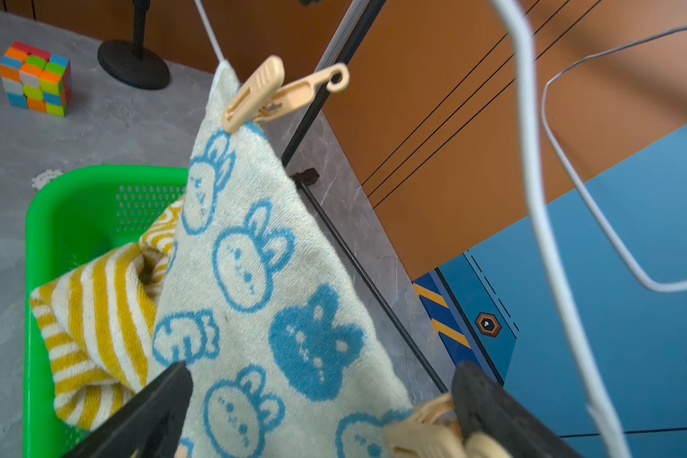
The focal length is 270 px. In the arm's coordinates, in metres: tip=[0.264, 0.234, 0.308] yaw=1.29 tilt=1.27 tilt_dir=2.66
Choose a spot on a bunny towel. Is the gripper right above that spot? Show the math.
Bunny towel: at (264, 321)
Going straight down, the gripper lands at: (213, 428)
Error right in the picture ≈ -0.002 m
Error up in the picture ≈ 0.041 m
Picture right, in the arm's axes = (cos(yaw), sin(yaw)) = (cos(1.29), sin(1.29)) = (0.277, 0.961)
Picture up, in the arm's axes = (-sin(yaw), cos(yaw)) = (-0.961, 0.277)
Move = error right * picture right + error up * picture up = -0.002 * (0.277, 0.961) + 0.041 * (-0.961, 0.277) = (-0.040, 0.009) m
New position = tip + move = (0.264, 0.234) + (-0.040, 0.009) = (0.224, 0.243) m
Distance to move = sqrt((-0.040)^2 + 0.009^2) = 0.041 m
Lined up (within 0.02 m)? 0.041 >= 0.02, so no
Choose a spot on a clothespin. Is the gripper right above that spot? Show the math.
Clothespin: at (262, 103)
Going straight down, the gripper lands at: (213, 428)
Error right in the picture ≈ -0.049 m (measured in the arm's xy plane; from this camera angle, the point appears right of the landing spot)
Error up in the picture ≈ 0.114 m
Picture right, in the arm's axes = (cos(yaw), sin(yaw)) = (cos(1.29), sin(1.29)) = (0.277, 0.961)
Picture up, in the arm's axes = (-sin(yaw), cos(yaw)) = (-0.961, 0.277)
Move = error right * picture right + error up * picture up = -0.049 * (0.277, 0.961) + 0.114 * (-0.961, 0.277) = (-0.123, -0.016) m
New position = tip + move = (0.264, 0.234) + (-0.123, -0.016) = (0.141, 0.218) m
Distance to move = sqrt((-0.123)^2 + (-0.016)^2) = 0.124 m
Lined up (within 0.02 m)? 0.124 >= 0.02, so no
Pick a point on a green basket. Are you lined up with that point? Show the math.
Green basket: at (91, 213)
Going straight down, the gripper lands at: (213, 428)
Error right in the picture ≈ -0.160 m
Error up in the picture ≈ 0.180 m
Picture right, in the arm's axes = (cos(yaw), sin(yaw)) = (cos(1.29), sin(1.29)) = (0.277, 0.961)
Picture up, in the arm's axes = (-sin(yaw), cos(yaw)) = (-0.961, 0.277)
Move = error right * picture right + error up * picture up = -0.160 * (0.277, 0.961) + 0.180 * (-0.961, 0.277) = (-0.217, -0.104) m
New position = tip + move = (0.264, 0.234) + (-0.217, -0.104) = (0.047, 0.130) m
Distance to move = sqrt((-0.217)^2 + (-0.104)^2) = 0.241 m
Lined up (within 0.02 m)? 0.241 >= 0.02, so no
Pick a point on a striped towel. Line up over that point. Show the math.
Striped towel: at (94, 309)
Going straight down, the gripper lands at: (213, 428)
Error right in the picture ≈ -0.099 m
Error up in the picture ≈ 0.063 m
Picture right, in the arm's axes = (cos(yaw), sin(yaw)) = (cos(1.29), sin(1.29)) = (0.277, 0.961)
Picture up, in the arm's axes = (-sin(yaw), cos(yaw)) = (-0.961, 0.277)
Move = error right * picture right + error up * picture up = -0.099 * (0.277, 0.961) + 0.063 * (-0.961, 0.277) = (-0.088, -0.078) m
New position = tip + move = (0.264, 0.234) + (-0.088, -0.078) = (0.176, 0.156) m
Distance to move = sqrt((-0.088)^2 + (-0.078)^2) = 0.118 m
Already lined up (within 0.02 m)? 0.118 >= 0.02, so no
